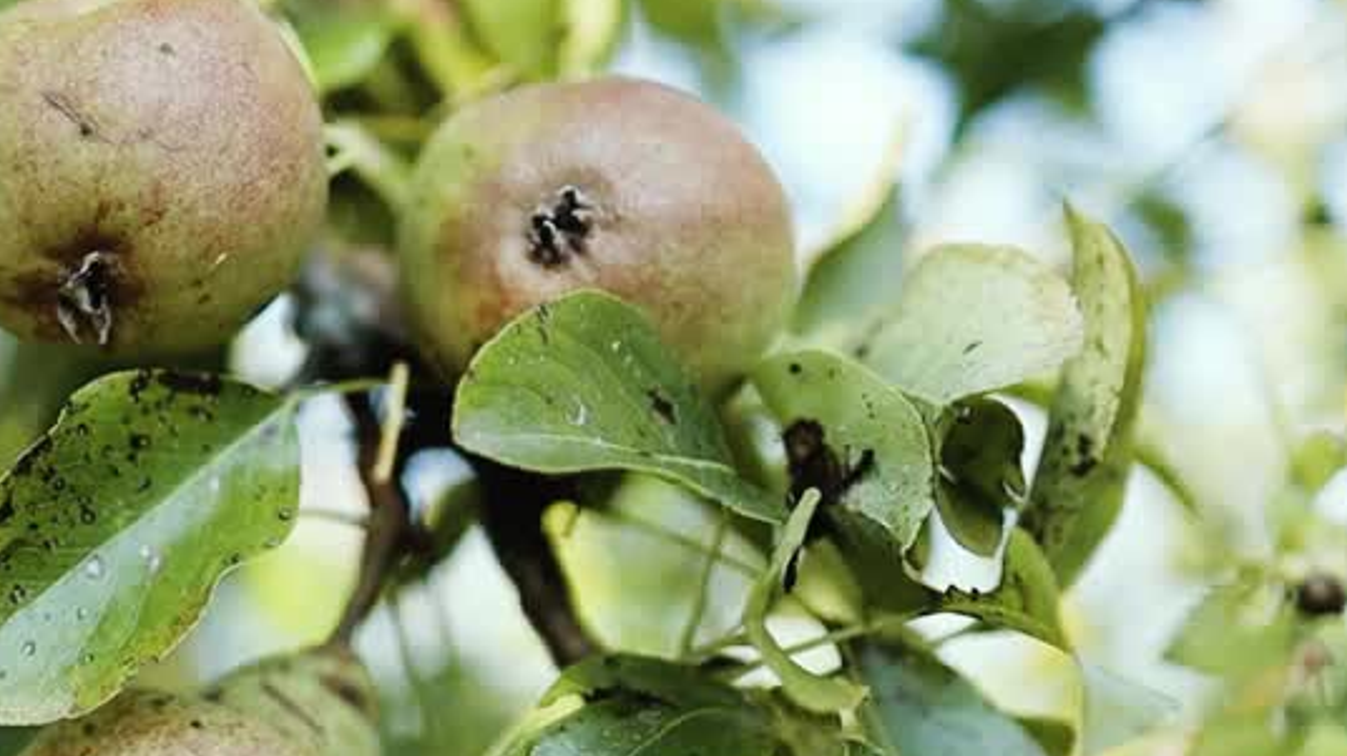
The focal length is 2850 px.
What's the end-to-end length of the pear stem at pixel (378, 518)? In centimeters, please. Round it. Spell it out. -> Four centimetres.
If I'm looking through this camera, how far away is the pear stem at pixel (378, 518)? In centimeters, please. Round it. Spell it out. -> Forty-one centimetres.
